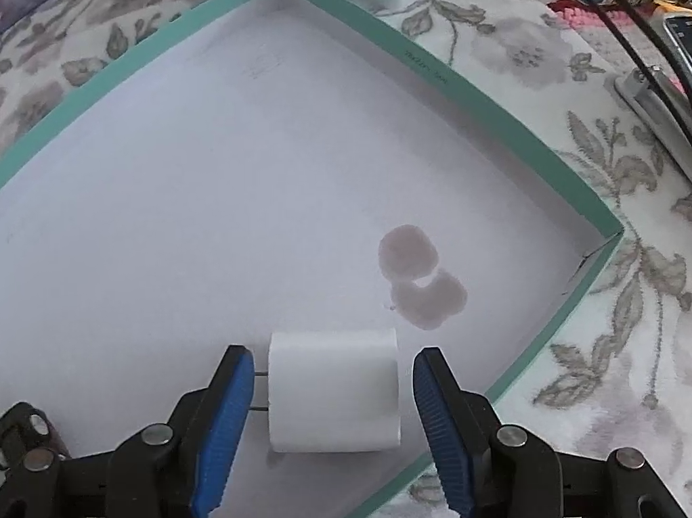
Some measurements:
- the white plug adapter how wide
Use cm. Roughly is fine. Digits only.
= 4
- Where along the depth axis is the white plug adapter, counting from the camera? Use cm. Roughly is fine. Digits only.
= 13
